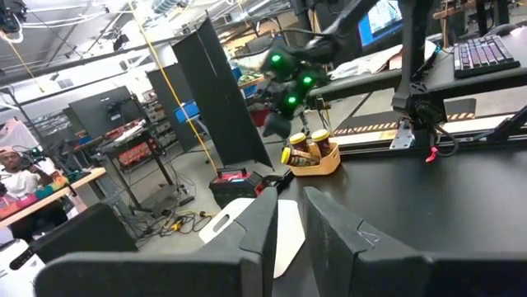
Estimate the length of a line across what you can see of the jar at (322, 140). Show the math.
Physical size ≈ 7.4 cm
Opposite edges: (317, 131), (329, 153)
Size in pixels = √((329 - 317)² + (153 - 131)²) = 25 px
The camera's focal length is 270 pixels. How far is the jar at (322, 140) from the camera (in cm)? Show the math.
Distance = focal length × physical size / size in pixels = 270 × 7.4 / 25 = 79.9 cm
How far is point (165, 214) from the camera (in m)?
3.167
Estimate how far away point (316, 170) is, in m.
0.769
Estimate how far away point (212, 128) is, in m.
3.566
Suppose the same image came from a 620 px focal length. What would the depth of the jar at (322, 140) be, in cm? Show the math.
Distance = focal length × physical size / size in pixels = 620 × 7.4 / 25 = 183.5 cm
